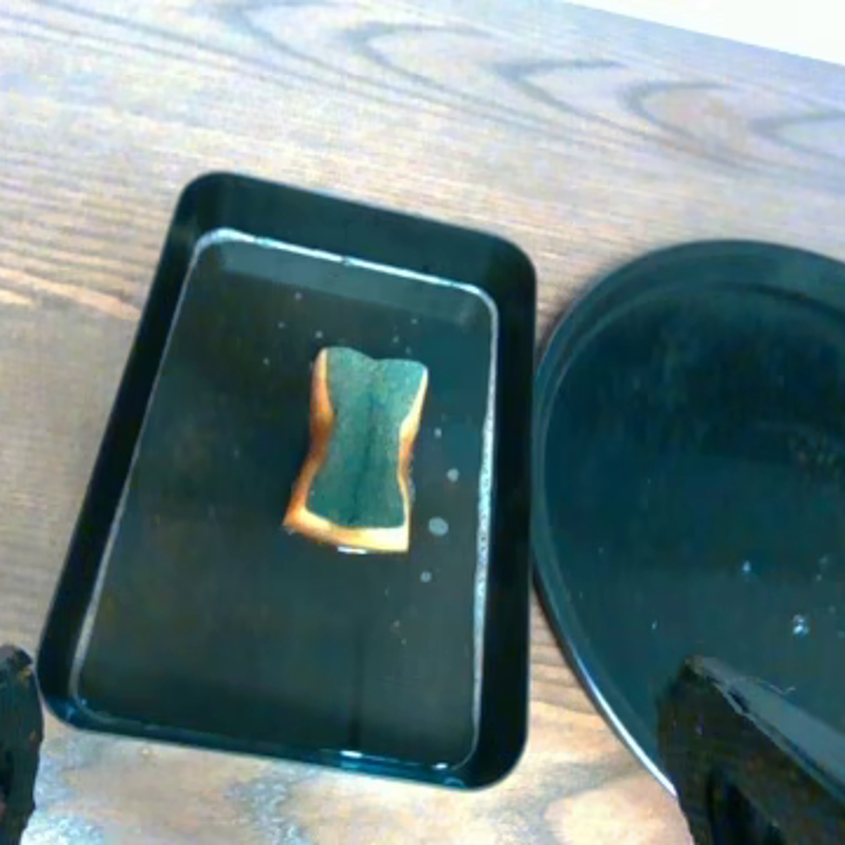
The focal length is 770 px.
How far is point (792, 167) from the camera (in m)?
0.542
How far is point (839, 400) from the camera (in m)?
0.448
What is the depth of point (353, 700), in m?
0.321
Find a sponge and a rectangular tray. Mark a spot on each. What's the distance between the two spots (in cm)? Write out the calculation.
Sponge: pixel (350, 501), depth ≈ 33.2 cm
Rectangular tray: pixel (245, 641), depth ≈ 32.4 cm
Difference in the image plane ≈ 7.4 cm
Depth difference = 33.2 − 32.4 = 0.8 cm
Straight-line distance = √(difference in the image plane² + depth difference²) = √(7.4² + 0.8²) = 7.4 cm
